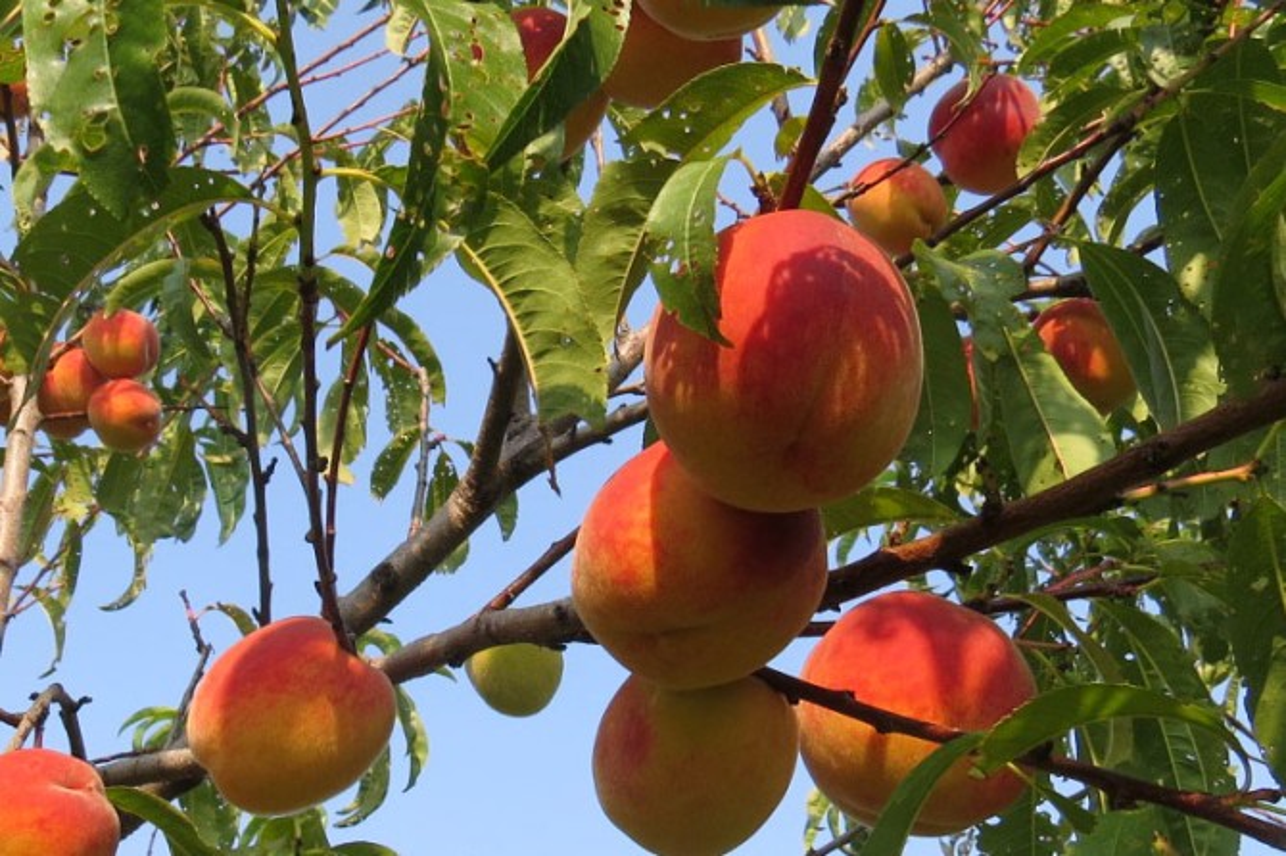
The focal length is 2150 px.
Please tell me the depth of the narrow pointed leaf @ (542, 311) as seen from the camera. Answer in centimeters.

63.1 centimeters

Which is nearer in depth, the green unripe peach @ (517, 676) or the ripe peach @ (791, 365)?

the ripe peach

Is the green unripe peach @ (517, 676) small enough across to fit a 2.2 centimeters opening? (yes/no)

no

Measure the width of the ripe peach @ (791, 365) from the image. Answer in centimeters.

7.3 centimeters

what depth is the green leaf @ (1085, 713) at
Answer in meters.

0.577 meters

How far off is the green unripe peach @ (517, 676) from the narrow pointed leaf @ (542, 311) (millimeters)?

529 millimeters

